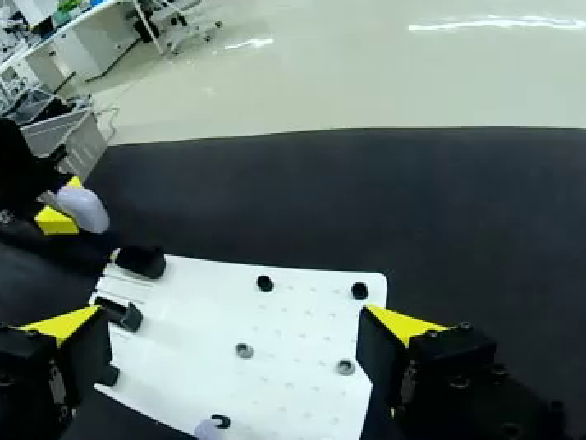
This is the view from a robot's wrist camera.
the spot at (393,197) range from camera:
318 millimeters
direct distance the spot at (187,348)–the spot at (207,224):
138 millimeters
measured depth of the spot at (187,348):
276 millimeters
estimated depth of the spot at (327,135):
394 millimeters
